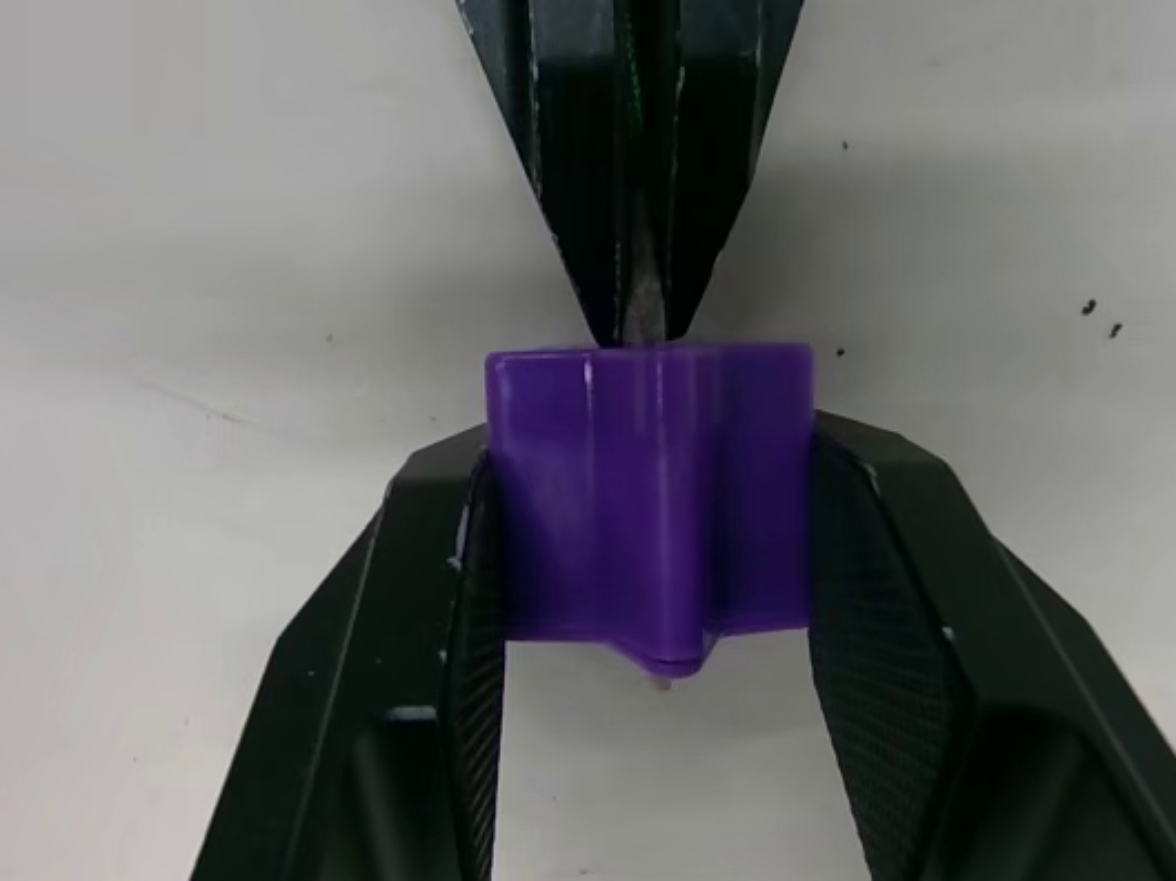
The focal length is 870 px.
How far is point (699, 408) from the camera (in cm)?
7.9
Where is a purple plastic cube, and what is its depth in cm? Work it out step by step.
Location: (650, 486)
Edge pixels: (648, 345), (661, 677)
Apparent span = √((661 - 648)² + (677 - 345)²) = 332 px
Actual span ≈ 3.0 cm
Depth = focal length × actual span / apparent span = 870 × 3.0 / 332 = 7.9 cm
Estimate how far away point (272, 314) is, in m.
0.102
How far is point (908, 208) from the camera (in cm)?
10.1
